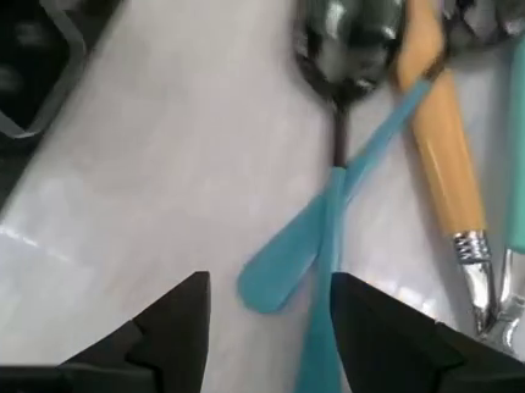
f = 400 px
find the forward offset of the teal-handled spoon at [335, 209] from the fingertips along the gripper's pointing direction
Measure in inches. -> ~1.1 in
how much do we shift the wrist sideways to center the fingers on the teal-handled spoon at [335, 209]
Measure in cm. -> Right: 2.3 cm
